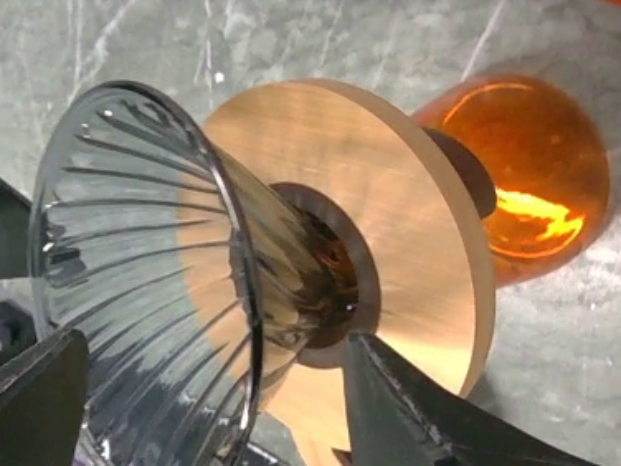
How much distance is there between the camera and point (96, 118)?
7.27 inches

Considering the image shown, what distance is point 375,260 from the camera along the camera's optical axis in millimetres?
204

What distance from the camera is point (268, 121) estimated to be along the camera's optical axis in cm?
21.8

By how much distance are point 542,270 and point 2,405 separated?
0.265m

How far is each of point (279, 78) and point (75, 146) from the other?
0.220 m

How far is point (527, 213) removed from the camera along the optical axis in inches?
12.29

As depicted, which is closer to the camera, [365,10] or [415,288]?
[415,288]

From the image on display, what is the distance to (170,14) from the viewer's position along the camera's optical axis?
441mm

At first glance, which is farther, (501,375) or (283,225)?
(501,375)

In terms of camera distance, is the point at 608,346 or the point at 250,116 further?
the point at 608,346

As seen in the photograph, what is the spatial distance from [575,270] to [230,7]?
9.14 inches

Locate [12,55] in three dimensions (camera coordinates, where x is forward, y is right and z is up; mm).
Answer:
(581, -249, 148)

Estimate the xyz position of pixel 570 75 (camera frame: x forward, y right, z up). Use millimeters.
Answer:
(299, 103, 63)

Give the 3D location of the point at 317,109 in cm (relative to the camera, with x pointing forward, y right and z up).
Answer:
(20.3, 0.2, 3.4)

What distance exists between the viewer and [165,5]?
1.451 ft

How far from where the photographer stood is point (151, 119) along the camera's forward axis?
0.566 ft

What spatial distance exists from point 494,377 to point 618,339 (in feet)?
0.217

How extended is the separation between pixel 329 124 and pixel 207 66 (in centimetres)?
25.2

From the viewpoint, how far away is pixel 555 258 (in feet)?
1.022

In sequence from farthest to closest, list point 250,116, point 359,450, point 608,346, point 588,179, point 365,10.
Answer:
point 365,10
point 608,346
point 588,179
point 250,116
point 359,450

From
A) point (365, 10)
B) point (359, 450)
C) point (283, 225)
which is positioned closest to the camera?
point (359, 450)

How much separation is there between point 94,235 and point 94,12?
33.7 cm

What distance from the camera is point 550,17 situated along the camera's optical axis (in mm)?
298
